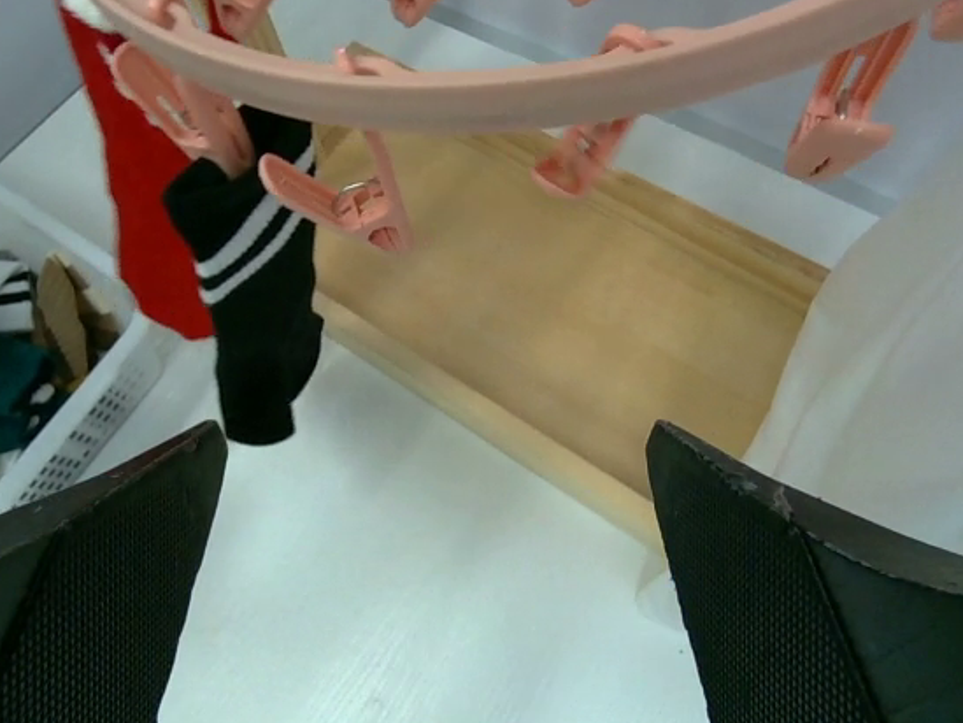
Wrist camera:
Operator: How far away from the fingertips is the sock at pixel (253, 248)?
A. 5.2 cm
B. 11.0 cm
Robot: B.
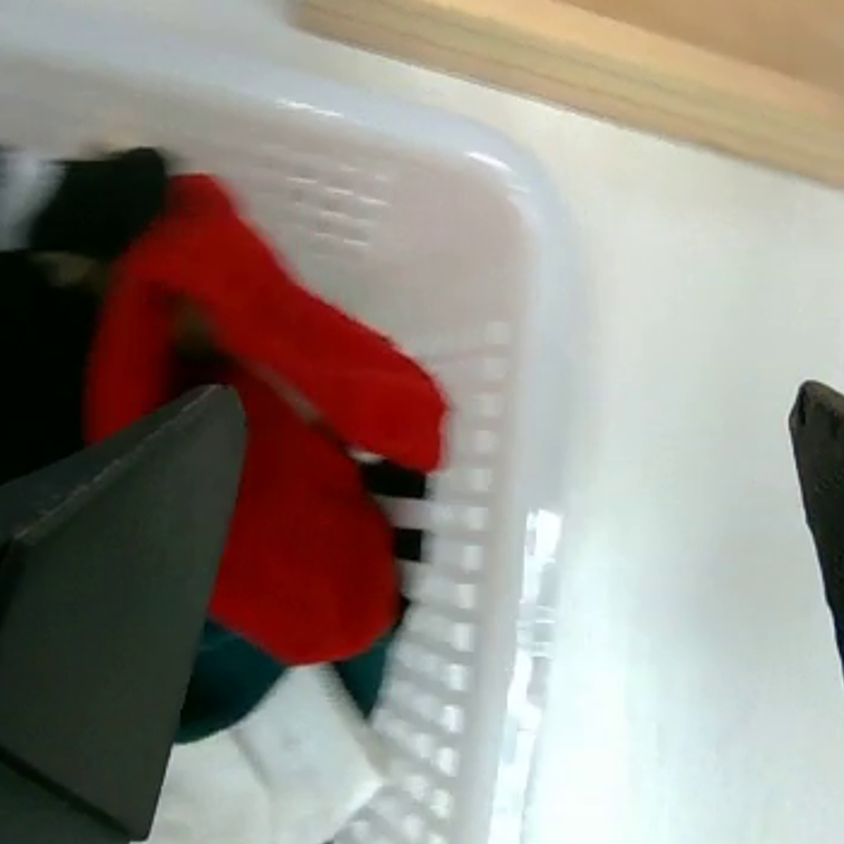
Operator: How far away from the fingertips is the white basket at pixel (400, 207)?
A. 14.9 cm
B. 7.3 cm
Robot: A.
